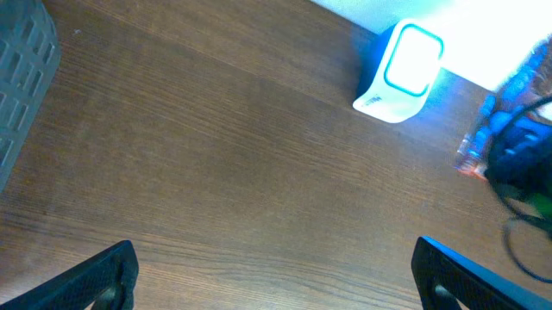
Can the camera see the scanner right now?
yes
How far do you reckon the spot at (x=27, y=260) is from the spot at (x=145, y=48)? Answer in meters. Roughly is fine.
0.28 m
